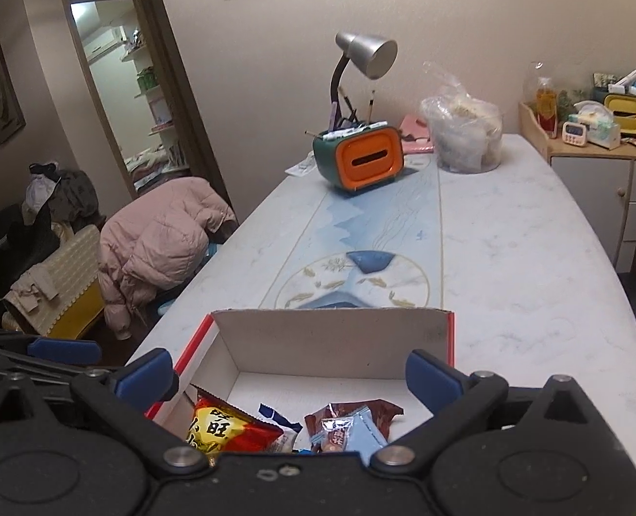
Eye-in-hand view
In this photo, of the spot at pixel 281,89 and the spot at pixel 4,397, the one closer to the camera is the spot at pixel 4,397.
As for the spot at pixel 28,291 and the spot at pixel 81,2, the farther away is the spot at pixel 81,2.
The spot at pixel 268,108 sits 4.3 ft from the camera.
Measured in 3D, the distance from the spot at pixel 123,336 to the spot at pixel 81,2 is 7.5 ft.
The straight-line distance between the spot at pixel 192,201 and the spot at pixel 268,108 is 1.5 ft.
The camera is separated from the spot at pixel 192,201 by 4.3 ft.
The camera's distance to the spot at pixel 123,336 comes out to 4.1 ft.
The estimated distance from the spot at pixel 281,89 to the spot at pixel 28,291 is 5.0 ft.
